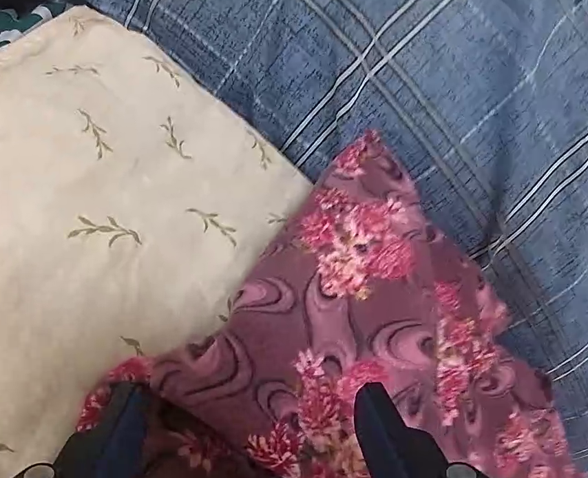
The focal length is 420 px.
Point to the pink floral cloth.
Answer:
(342,327)

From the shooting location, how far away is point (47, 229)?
0.13 m

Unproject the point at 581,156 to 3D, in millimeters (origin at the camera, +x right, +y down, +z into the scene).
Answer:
(198, -62, 240)

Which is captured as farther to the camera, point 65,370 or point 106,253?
point 106,253

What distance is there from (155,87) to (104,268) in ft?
0.39

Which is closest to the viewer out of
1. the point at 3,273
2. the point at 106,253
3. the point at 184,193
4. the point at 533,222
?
the point at 3,273

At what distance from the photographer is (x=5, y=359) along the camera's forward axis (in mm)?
100

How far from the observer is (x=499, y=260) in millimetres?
274

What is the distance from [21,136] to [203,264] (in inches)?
3.79

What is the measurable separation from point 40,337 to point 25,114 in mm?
101

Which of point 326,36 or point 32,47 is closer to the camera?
point 32,47

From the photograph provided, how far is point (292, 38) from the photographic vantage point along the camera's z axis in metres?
0.23

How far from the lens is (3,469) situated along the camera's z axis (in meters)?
0.08

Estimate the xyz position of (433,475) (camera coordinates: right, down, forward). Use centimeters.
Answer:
(3.0, 4.7, 7.4)

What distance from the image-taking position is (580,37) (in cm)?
20.9

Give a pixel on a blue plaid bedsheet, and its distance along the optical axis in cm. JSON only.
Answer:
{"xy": [445, 72], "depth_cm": 22.9}

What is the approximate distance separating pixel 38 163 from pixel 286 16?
158 mm

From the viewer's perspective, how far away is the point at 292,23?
22.3 cm

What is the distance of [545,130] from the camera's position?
23.6 cm
